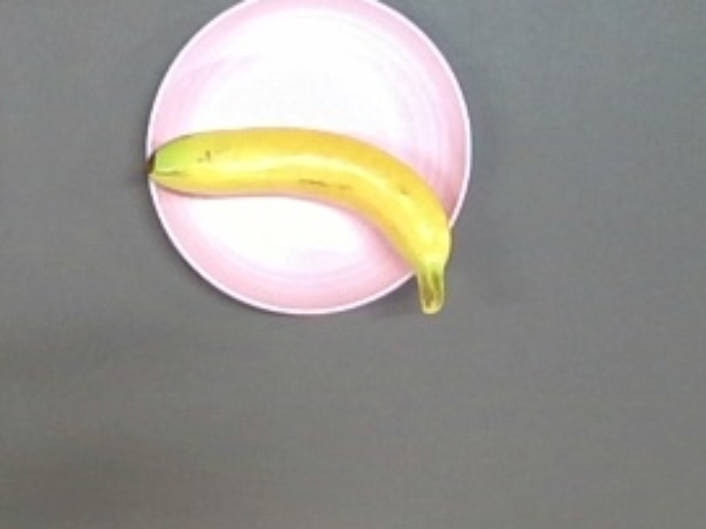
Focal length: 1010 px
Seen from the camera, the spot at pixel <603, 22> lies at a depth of 659 mm.
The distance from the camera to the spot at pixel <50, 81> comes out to 618 mm.
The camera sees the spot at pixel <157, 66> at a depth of 626 mm.
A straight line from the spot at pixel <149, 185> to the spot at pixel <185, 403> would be 144 mm long.
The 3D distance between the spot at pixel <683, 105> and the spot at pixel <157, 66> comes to 333 mm.
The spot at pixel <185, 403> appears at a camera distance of 651 mm.
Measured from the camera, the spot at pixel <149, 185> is 631 mm away.
